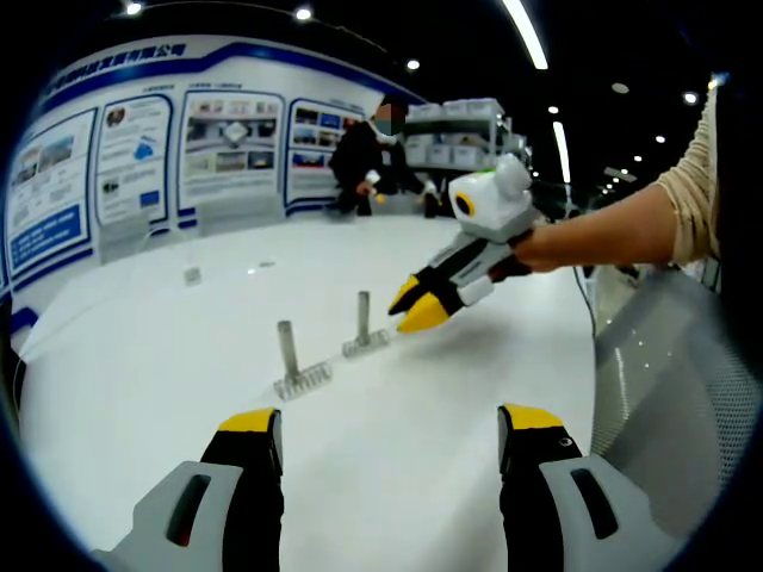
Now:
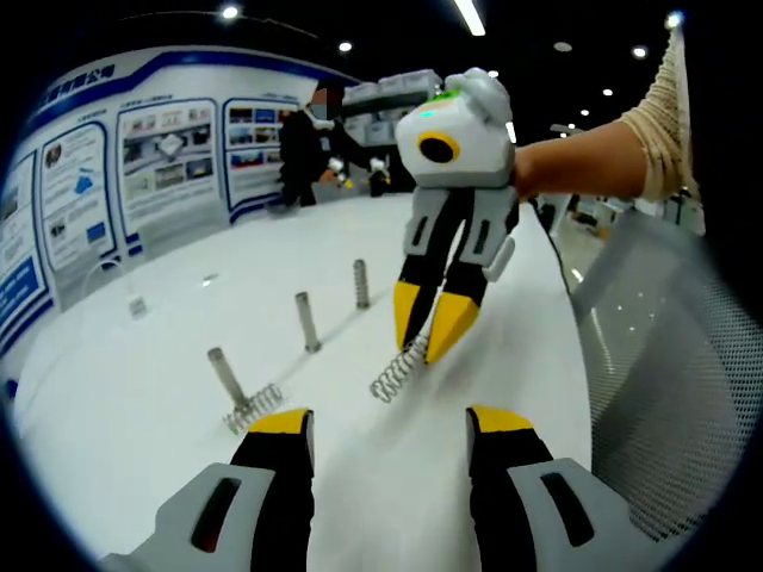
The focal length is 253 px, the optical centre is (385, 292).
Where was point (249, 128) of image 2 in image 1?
[314, 130]
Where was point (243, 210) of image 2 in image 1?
[299, 208]
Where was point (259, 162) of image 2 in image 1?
[320, 165]
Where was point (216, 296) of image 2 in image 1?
[272, 281]
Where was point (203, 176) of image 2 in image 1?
[263, 168]
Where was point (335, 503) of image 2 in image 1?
[364, 469]
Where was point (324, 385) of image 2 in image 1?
[370, 372]
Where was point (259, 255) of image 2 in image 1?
[315, 253]
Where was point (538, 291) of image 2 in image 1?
[568, 328]
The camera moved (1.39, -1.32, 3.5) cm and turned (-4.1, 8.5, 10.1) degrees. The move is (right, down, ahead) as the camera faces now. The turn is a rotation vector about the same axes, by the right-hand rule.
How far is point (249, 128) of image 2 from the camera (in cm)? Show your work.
Same point in image 1: (314, 130)
Lens distortion: too large to triangulate
Depth ≈ 174.9 cm
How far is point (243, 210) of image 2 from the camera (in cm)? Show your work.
Same point in image 1: (299, 208)
Lens distortion: too large to triangulate
Depth ≈ 201.8 cm
